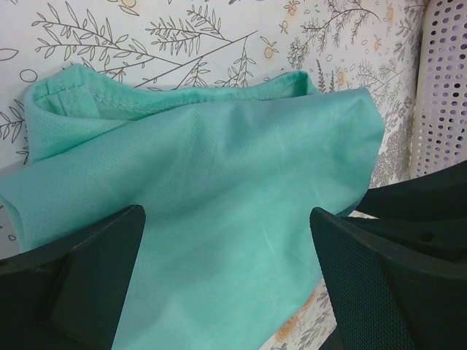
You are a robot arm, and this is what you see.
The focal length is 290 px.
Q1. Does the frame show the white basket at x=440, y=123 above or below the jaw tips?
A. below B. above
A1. B.

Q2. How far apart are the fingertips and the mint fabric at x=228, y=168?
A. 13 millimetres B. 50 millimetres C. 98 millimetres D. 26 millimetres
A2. D.

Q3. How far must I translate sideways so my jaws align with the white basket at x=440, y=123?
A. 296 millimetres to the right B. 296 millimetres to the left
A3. A.

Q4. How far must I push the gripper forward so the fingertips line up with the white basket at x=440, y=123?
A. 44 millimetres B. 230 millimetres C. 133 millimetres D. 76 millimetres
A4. B.

